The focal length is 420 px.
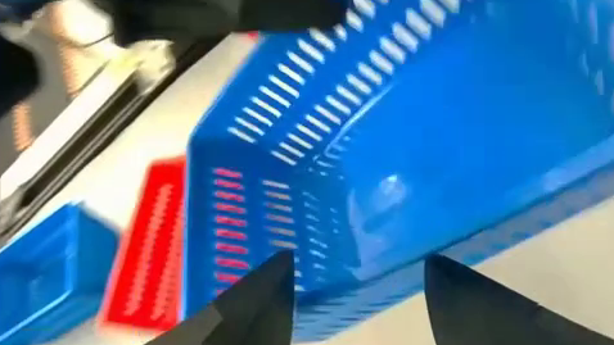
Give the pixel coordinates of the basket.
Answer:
(448,154)

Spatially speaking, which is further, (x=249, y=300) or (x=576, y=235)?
(x=576, y=235)

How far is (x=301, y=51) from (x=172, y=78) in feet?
1.311

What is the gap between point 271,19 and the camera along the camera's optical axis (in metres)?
0.146

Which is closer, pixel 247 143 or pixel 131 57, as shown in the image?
pixel 247 143

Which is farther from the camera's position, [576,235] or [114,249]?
[114,249]

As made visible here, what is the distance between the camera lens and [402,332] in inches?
10.61

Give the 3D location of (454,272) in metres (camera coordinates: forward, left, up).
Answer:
(0.088, -0.032, -0.022)

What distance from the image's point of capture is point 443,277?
0.089 m

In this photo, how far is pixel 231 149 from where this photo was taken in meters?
0.202

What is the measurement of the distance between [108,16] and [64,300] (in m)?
0.335

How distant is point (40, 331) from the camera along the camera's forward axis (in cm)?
41.7

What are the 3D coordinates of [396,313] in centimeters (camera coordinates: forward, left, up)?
(27.7, -6.1, -9.7)

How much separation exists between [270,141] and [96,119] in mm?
476

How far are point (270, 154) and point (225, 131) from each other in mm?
25

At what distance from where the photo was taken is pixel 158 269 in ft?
1.222

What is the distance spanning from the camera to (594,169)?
3.12 inches

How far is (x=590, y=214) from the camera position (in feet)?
0.790
